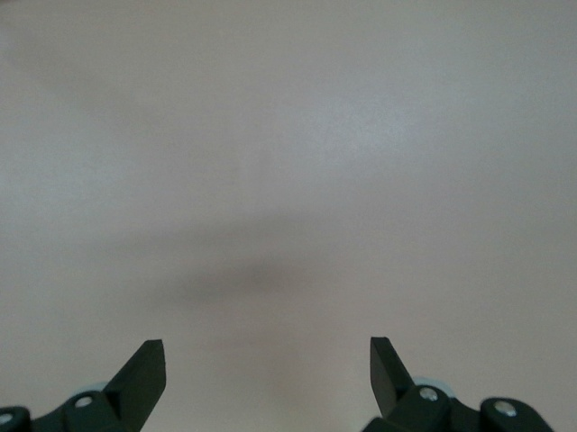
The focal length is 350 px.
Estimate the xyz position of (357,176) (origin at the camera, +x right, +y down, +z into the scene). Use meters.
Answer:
(0.112, -0.068, 0.588)

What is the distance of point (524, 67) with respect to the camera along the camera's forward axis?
544mm

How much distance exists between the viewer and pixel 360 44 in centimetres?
55.7

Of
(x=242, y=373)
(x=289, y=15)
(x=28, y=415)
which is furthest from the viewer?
(x=242, y=373)

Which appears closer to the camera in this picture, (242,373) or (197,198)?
(197,198)

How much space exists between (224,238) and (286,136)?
0.208 metres

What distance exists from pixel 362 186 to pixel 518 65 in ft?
1.006

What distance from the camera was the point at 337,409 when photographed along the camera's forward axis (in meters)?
0.651

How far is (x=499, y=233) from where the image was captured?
58.4 centimetres

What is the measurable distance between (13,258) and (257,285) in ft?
1.528

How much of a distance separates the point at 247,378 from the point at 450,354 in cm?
37.4

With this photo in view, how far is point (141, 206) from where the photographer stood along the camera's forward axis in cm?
62.1

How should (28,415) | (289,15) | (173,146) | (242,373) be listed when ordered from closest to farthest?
(28,415), (289,15), (173,146), (242,373)

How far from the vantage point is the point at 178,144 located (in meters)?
0.600

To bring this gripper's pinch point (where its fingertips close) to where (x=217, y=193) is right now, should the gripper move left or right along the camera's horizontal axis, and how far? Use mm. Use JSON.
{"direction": "left", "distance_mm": 117}

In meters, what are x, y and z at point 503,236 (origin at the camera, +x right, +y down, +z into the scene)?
(0.359, 0.032, 0.584)

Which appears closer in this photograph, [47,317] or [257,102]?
[257,102]

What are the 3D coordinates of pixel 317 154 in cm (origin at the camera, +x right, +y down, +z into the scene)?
(4.5, -10.6, 58.7)

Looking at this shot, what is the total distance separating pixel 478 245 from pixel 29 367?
0.878 meters

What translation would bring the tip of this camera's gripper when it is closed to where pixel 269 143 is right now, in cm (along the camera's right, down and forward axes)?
(-2.6, -18.5, 42.6)

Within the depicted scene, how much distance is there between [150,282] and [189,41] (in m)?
0.426

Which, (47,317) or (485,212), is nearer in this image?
(485,212)

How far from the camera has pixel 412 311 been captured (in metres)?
0.614

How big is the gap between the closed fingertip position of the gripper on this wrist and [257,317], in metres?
0.491

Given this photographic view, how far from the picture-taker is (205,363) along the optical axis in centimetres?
65.6

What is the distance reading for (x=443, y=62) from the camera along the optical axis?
21.72 inches

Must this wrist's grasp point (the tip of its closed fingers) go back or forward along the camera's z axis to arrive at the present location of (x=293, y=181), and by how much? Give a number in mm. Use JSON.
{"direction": "forward", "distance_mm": 433}
